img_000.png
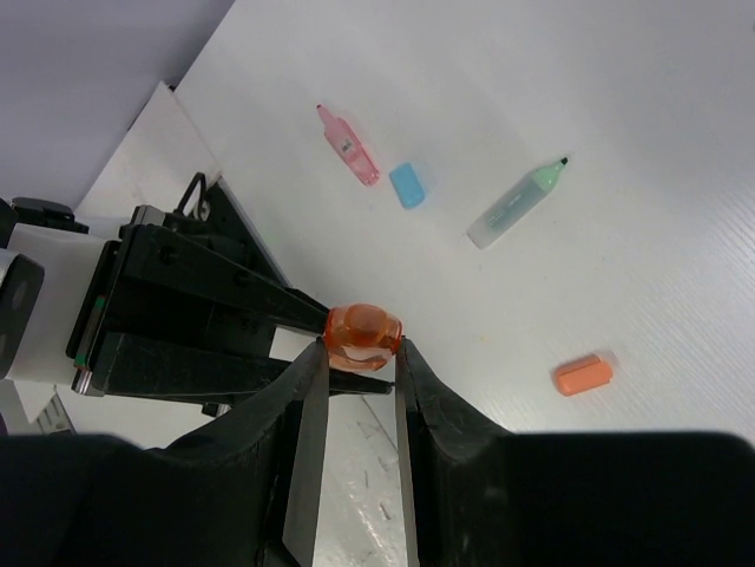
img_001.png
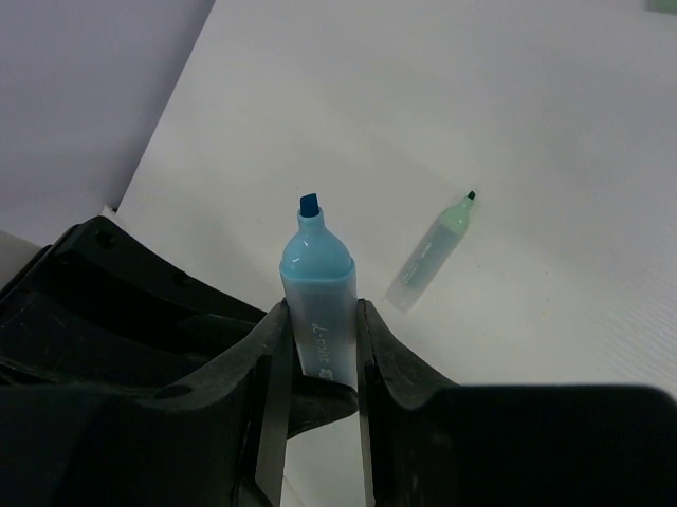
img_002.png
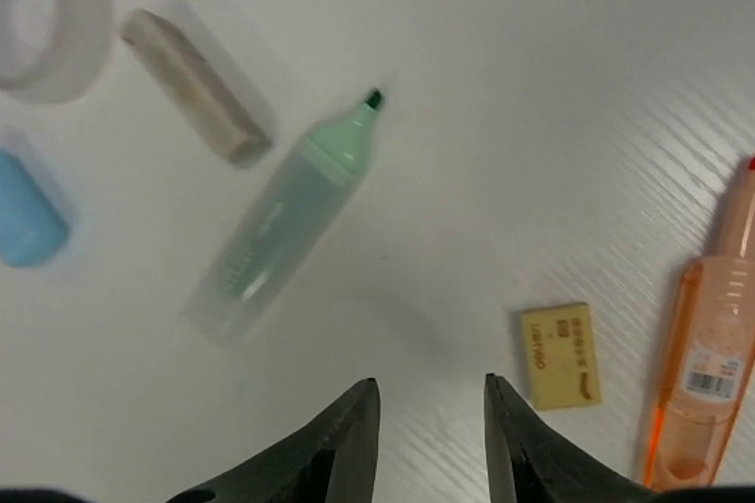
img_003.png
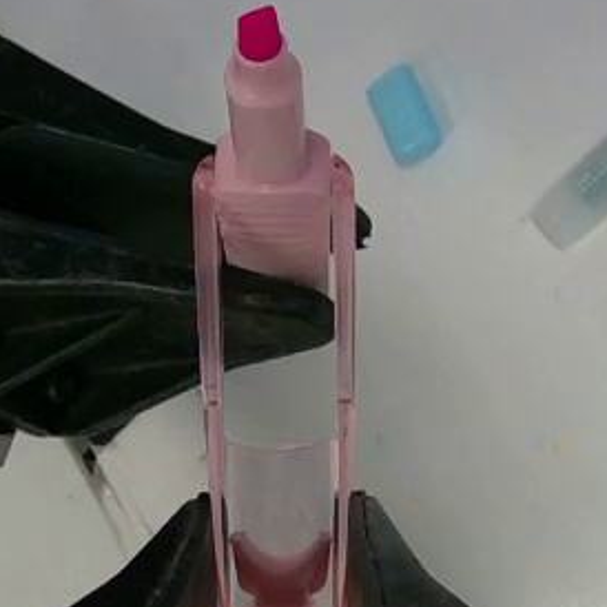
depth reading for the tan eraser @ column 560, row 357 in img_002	7.0 in
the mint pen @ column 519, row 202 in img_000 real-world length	4.1 in
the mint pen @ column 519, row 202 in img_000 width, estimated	1.0 in
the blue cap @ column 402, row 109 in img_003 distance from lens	15.6 in
